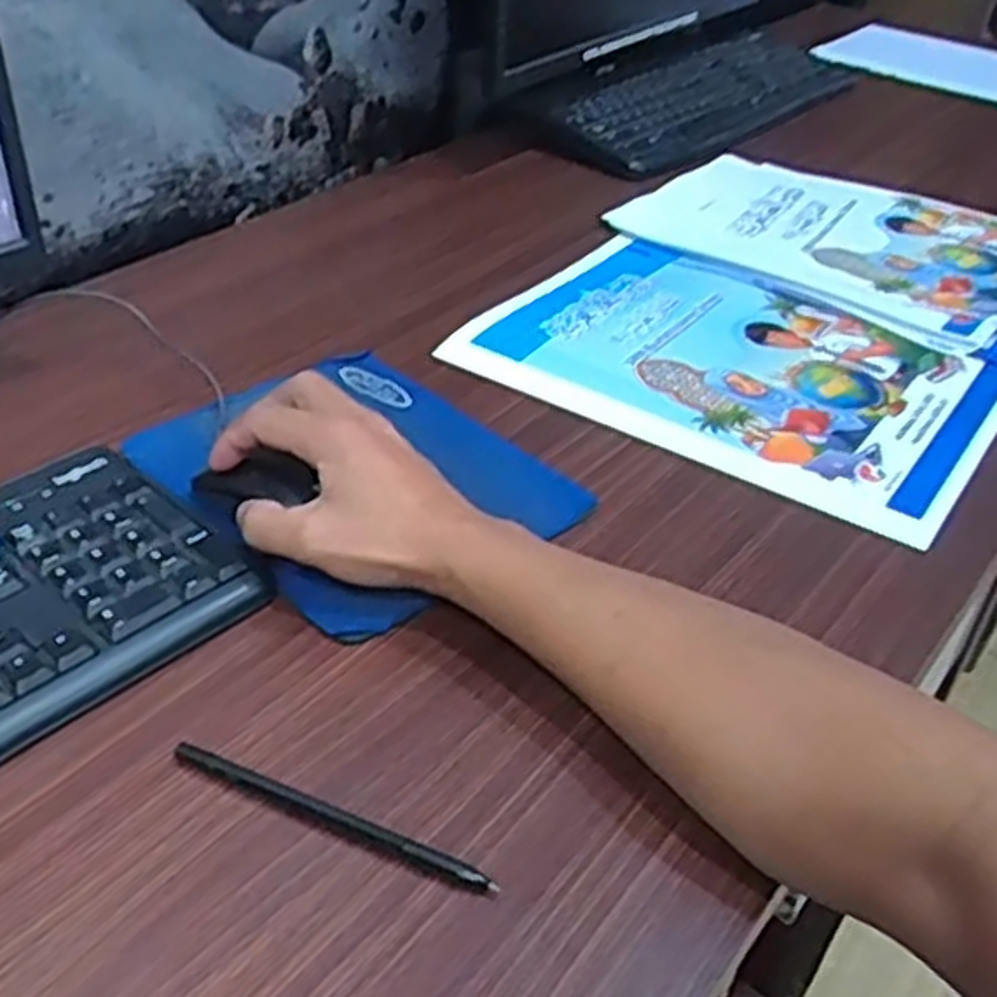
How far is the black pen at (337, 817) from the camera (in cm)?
41.1
